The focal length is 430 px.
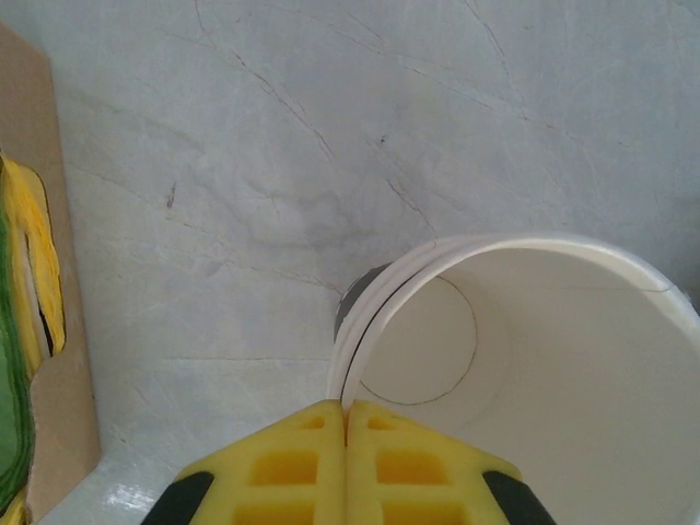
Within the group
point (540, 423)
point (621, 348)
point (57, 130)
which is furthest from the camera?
point (57, 130)

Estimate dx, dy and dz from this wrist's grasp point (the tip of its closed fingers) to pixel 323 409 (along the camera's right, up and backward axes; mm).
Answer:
(-5, 7, 8)

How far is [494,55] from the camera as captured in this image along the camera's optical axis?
0.773ft

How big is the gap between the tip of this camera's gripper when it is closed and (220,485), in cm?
3.8

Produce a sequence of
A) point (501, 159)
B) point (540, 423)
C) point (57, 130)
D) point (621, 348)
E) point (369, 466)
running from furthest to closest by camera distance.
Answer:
point (501, 159) → point (57, 130) → point (540, 423) → point (621, 348) → point (369, 466)

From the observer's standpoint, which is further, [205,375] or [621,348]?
[205,375]

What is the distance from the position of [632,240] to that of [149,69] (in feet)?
0.922

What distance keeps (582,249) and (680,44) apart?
23.8 cm

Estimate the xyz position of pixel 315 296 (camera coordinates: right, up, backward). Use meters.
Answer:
(-0.015, -0.017, -0.228)

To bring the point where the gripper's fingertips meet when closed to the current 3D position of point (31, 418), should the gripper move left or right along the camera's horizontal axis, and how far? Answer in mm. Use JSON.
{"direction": "left", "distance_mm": 121}

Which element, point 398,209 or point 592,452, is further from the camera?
point 398,209

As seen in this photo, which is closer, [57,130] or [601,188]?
[57,130]

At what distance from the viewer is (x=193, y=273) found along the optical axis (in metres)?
0.220

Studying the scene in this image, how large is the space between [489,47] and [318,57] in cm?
9.5

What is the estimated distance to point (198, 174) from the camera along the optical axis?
220 mm

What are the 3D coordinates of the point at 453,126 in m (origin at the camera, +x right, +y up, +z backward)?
(0.060, 0.075, -0.234)

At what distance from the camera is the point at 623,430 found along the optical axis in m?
0.113

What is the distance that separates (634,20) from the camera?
0.244 meters

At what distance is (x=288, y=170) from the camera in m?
0.225

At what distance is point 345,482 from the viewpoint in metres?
0.061

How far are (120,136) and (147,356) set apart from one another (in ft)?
0.369

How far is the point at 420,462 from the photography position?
7.1cm

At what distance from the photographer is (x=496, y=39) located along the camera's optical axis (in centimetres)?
23.6

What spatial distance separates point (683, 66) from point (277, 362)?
0.287 m

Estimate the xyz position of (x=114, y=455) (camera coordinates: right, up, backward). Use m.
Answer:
(-0.118, -0.098, -0.218)

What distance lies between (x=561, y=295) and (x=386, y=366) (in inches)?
3.44

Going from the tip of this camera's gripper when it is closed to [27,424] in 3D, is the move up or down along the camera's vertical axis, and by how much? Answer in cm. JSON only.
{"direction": "down", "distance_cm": 2.6}
